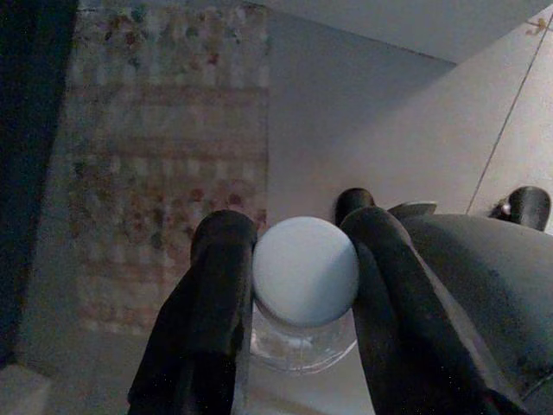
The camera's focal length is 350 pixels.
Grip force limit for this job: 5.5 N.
**Question:** Next, the distance between the patterned rug at 165,173 and the round pale cap at 304,271. Use cm.
**Answer:** 63.8 cm

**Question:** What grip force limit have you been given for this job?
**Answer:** 5.5 N

**Question:** What's the distance between the surface at 409,194 and the surface at 126,259 (cm)?
**Answer:** 55.6 cm

**Question:** The round pale cap at 304,271 further away than the patterned rug at 165,173? True or false?
**Answer:** false

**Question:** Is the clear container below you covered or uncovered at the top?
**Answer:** It is covered by a round white lid.

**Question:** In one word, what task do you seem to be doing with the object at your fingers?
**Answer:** Grasping

**Question:** From where this photo was taken, how far away is the surface at 409,194 (cm)?
**Answer:** 61.3 cm

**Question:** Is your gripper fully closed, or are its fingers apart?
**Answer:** Your gripper is partly open, with its fingers apart on either side of a round white object.

